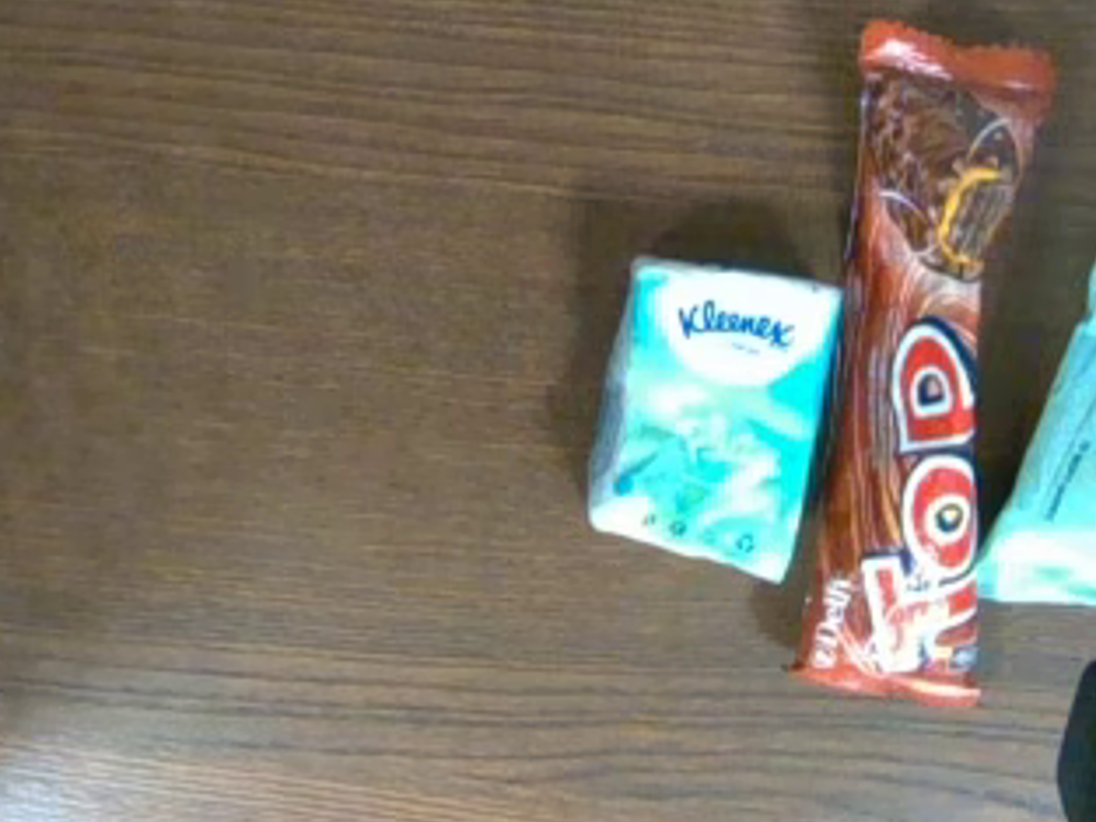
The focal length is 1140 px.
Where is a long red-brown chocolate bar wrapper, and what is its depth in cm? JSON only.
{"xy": [954, 103], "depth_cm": 28.3}
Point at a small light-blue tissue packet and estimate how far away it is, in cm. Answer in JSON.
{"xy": [712, 404], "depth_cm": 28.7}
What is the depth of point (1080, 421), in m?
0.283
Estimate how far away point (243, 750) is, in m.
0.338
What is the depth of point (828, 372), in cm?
28.9
